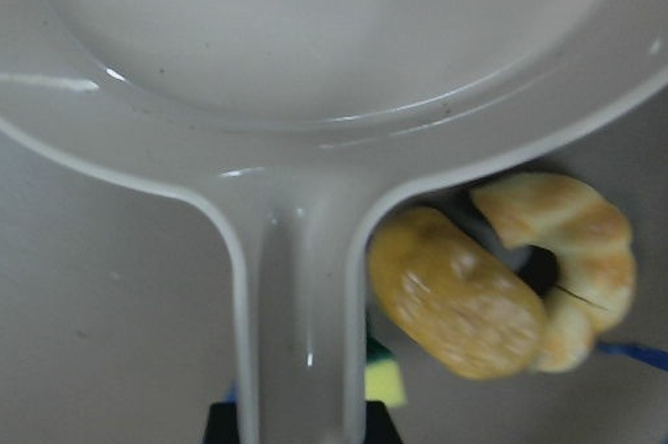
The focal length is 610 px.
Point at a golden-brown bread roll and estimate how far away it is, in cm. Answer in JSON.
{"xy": [453, 297], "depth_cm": 26.1}
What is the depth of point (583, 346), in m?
0.275
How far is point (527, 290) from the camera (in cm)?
25.8
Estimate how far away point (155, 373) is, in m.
0.335
